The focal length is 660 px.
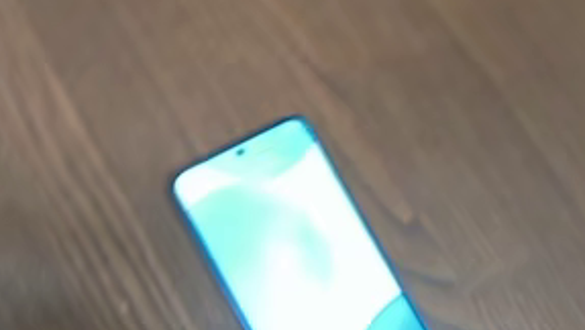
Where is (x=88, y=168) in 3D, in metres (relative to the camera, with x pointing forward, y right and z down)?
(0.308, -0.094, 0.001)

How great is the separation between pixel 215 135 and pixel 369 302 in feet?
0.362

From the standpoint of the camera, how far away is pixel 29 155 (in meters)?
0.304

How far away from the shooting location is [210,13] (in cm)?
34.4

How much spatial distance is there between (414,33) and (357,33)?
34 millimetres

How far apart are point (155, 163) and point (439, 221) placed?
0.147 metres

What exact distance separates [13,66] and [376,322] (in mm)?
209

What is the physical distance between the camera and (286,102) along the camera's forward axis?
0.340m

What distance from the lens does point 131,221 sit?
0.307 meters

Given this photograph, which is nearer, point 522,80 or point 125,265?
point 125,265

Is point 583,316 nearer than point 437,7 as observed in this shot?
Yes

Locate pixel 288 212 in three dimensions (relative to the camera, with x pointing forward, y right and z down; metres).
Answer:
(0.318, -0.002, 0.023)

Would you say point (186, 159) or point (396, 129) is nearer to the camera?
point (186, 159)

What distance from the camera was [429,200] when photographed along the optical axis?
0.346 metres

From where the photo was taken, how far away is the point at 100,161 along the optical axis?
31.1cm

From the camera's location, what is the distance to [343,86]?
35.1 cm

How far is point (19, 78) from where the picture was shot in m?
0.312

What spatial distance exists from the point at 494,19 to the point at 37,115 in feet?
0.843

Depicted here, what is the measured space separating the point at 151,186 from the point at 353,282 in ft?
0.347

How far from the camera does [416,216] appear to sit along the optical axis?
0.342m

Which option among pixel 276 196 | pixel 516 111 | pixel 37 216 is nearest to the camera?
pixel 37 216

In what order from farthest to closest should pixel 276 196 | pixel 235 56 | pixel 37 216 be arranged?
pixel 235 56 → pixel 276 196 → pixel 37 216

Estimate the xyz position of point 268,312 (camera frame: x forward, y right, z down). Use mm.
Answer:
(303, -11, 68)
